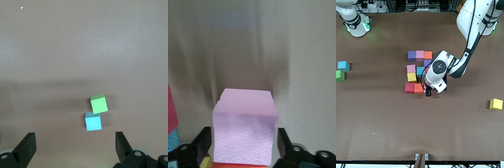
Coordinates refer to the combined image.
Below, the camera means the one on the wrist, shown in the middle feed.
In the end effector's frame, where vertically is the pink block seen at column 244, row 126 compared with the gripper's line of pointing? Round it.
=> 3 centimetres up
